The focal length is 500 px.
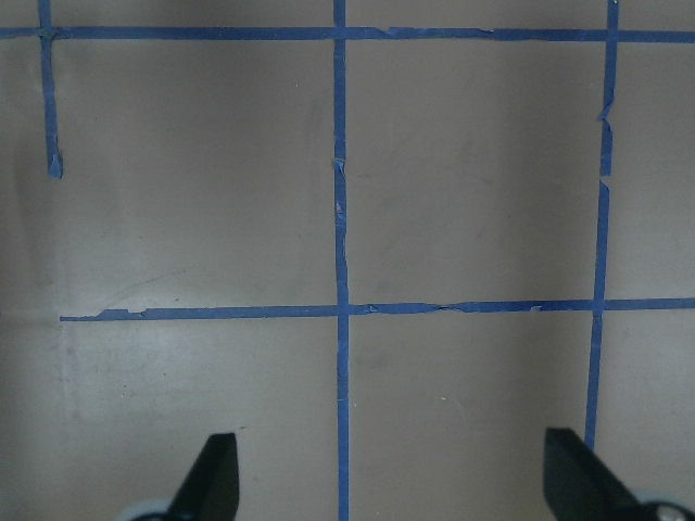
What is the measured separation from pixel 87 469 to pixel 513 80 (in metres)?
0.52

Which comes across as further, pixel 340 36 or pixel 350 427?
pixel 350 427

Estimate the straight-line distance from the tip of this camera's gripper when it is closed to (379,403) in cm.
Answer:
32.0

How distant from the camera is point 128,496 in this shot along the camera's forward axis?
1.538 ft

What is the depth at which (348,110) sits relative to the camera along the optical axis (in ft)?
1.42

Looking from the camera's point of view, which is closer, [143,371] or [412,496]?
[143,371]

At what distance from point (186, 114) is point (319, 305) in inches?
7.94

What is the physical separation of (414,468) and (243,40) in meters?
0.42

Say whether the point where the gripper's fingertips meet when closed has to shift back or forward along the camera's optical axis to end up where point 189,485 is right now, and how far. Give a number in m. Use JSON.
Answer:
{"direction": "back", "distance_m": 0.043}

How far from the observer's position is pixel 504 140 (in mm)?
445

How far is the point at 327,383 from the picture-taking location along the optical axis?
18.31 inches

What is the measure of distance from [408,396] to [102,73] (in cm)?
39.1

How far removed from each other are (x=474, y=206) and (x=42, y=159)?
0.38m

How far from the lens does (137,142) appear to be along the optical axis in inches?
16.85

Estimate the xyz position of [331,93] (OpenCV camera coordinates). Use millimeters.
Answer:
(-19, -140, 431)

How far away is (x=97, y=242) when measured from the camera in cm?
43.7

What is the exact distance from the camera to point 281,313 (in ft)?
1.49

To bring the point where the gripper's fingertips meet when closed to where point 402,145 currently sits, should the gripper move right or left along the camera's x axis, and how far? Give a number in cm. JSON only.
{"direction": "right", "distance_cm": 3.2}

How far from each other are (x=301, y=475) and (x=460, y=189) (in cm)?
30.6

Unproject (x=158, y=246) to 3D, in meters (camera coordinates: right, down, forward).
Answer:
(-0.172, -0.009, 0.440)

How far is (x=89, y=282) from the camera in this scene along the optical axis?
17.37 inches

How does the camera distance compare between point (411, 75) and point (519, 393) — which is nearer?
point (411, 75)

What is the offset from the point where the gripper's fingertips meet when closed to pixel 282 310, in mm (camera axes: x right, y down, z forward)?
(-75, -11, 294)

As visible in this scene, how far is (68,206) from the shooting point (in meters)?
0.43

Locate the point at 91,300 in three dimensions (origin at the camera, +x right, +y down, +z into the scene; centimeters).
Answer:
(-23.2, 3.8, 44.3)
